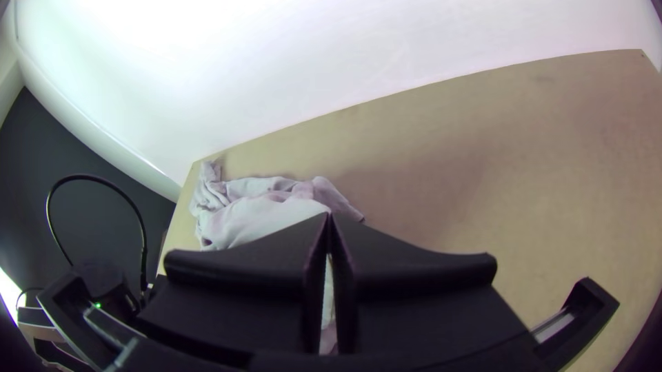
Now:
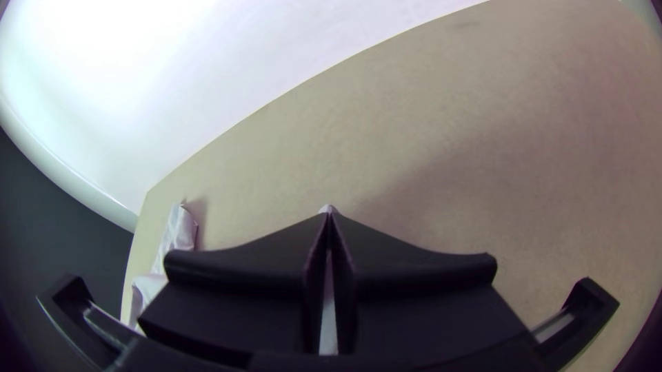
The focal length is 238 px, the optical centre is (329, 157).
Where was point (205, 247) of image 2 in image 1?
hidden
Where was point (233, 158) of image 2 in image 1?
[321, 153]
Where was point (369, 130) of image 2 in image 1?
[468, 161]
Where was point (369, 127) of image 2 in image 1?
[468, 159]
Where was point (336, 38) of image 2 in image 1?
[434, 60]
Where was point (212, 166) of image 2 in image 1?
[293, 155]
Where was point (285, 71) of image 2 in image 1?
[380, 79]
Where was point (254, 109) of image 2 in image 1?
[340, 106]
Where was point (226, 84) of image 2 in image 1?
[317, 79]
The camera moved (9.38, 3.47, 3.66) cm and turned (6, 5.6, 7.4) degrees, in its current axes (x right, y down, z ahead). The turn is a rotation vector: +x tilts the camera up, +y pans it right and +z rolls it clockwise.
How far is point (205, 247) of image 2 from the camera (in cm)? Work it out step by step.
Same point in image 1: hidden, so can't triangulate
Depth ≈ 25.4 cm
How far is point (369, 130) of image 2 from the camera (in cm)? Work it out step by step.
Same point in image 1: (468, 161)
Lens distortion: too large to triangulate
Depth ≈ 20.3 cm
